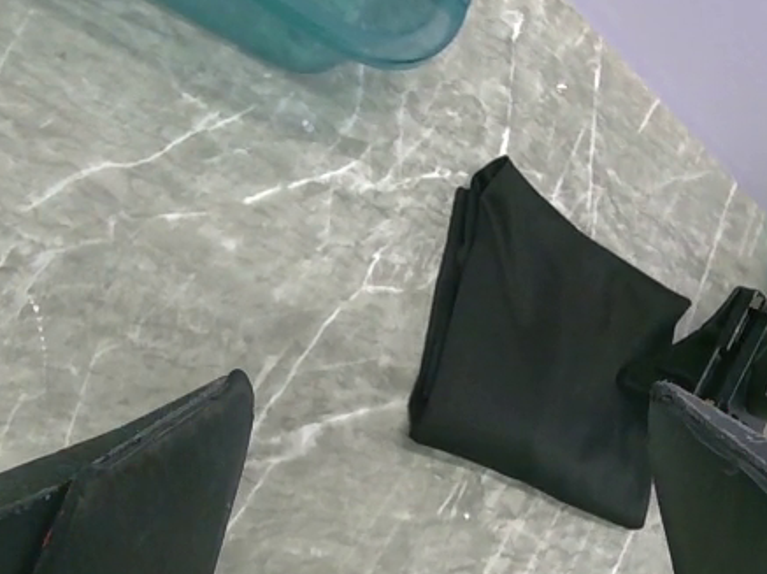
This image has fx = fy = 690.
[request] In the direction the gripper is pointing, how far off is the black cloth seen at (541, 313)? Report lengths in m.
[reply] 0.239 meters
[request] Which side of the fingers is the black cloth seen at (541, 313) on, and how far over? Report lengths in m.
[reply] 0.051 meters to the right
